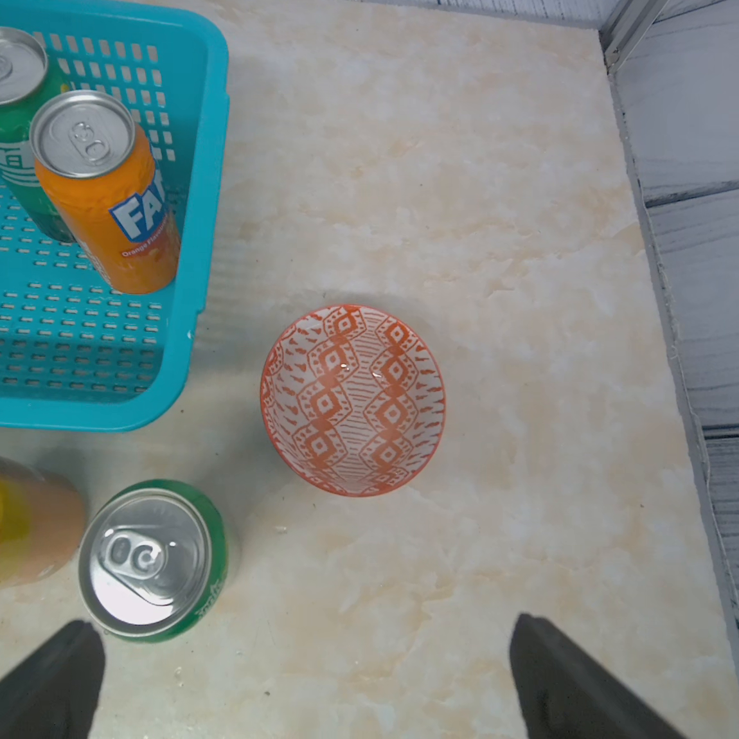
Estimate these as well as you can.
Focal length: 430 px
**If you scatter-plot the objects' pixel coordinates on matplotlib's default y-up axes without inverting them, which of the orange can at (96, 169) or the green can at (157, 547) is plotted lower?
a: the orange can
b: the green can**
a

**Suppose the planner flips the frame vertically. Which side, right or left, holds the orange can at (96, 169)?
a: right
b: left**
b

